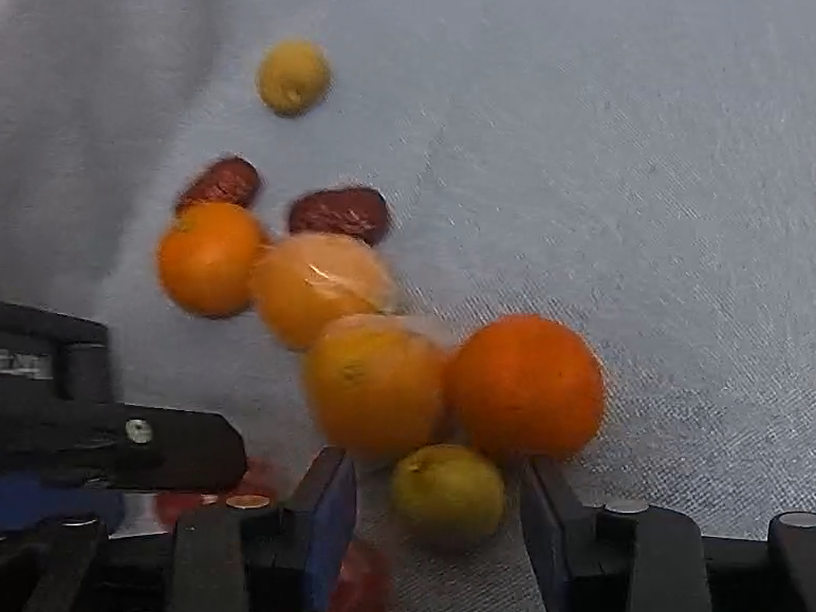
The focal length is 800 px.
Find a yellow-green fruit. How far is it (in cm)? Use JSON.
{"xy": [448, 495], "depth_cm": 17.8}
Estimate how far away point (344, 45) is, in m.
0.32
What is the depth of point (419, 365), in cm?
18.7
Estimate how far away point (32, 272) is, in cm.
25.9
